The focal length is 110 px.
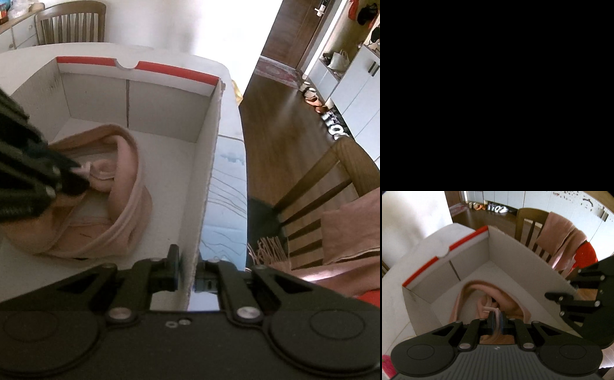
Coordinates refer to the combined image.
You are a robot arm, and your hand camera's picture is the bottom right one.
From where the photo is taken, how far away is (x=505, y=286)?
259 millimetres

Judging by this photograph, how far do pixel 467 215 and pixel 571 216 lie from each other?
1.953 m

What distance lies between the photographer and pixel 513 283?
263 millimetres

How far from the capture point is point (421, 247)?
0.336m

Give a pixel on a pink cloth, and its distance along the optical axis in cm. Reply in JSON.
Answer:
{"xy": [509, 301], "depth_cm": 19.6}

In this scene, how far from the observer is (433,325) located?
6.94 inches

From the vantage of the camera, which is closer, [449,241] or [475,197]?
[449,241]

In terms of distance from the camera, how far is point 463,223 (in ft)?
5.543

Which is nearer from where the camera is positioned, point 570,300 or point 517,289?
point 570,300

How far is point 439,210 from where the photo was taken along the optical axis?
0.798m

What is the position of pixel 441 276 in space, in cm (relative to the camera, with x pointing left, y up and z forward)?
(11.5, 2.4, 20.4)

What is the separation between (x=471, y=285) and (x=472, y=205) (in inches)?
102.63

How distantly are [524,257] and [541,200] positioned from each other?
5.656ft

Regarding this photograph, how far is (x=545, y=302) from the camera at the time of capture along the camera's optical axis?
0.709 feet

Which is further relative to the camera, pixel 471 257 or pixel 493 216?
pixel 493 216

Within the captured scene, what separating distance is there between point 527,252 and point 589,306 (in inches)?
5.07

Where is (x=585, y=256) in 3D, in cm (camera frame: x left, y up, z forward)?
(-38.3, 13.5, 34.0)

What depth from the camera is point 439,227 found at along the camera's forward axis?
0.954m
